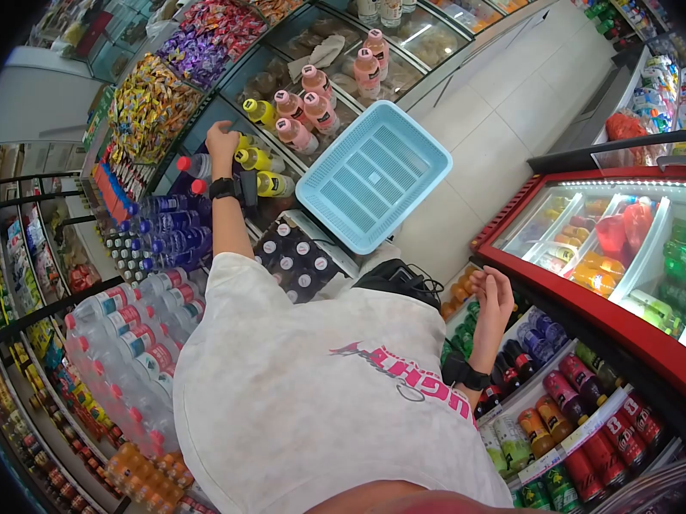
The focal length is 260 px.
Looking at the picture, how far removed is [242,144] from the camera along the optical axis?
565 mm

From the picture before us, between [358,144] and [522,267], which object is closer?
[358,144]

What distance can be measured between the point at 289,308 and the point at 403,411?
0.18m

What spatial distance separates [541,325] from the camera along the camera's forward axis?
65.8cm

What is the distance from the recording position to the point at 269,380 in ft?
0.66

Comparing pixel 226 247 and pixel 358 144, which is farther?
pixel 358 144

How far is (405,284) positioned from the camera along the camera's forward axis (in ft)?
1.77

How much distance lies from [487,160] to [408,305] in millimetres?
1289

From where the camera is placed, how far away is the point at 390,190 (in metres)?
0.70

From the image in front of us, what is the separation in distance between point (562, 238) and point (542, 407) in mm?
742

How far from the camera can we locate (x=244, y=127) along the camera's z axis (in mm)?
856

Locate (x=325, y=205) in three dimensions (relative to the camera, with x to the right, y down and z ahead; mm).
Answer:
(-48, -138, 696)

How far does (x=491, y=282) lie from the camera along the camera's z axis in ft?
1.35

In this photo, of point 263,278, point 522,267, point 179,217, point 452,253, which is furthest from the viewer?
point 452,253

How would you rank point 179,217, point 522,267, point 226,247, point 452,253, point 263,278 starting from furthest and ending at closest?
point 452,253 > point 522,267 > point 179,217 > point 226,247 > point 263,278

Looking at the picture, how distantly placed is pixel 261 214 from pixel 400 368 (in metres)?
0.71

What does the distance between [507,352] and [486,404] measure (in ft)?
0.65

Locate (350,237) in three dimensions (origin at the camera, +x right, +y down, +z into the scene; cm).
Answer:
(1.8, -4.9, 67.7)

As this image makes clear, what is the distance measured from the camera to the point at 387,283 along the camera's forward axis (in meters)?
0.54

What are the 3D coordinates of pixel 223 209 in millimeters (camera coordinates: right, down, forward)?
(-210, -84, 425)

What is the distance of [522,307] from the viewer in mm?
832

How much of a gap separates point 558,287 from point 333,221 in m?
0.71

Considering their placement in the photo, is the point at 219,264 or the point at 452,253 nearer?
the point at 219,264
